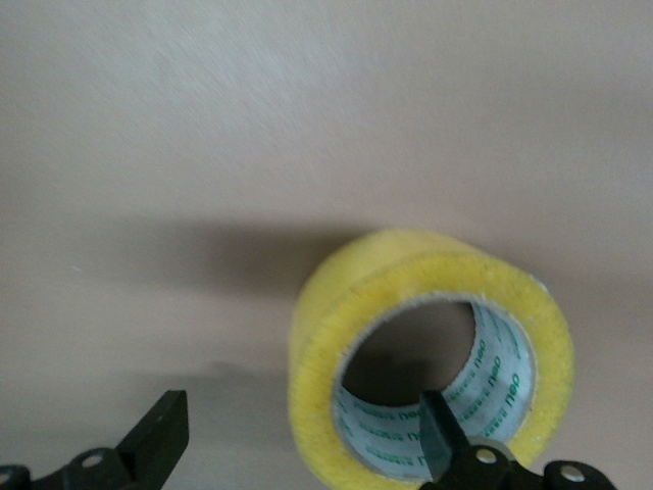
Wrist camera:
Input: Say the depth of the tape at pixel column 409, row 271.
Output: 12.7 centimeters.
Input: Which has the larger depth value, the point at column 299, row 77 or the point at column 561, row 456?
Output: I think the point at column 561, row 456.
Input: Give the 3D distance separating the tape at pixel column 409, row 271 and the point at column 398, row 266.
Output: Close to 0.4 centimeters.
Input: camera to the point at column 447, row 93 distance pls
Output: It's roughly 16.4 centimeters from the lens.
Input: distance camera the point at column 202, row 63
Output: Depth: 15.1 centimeters.
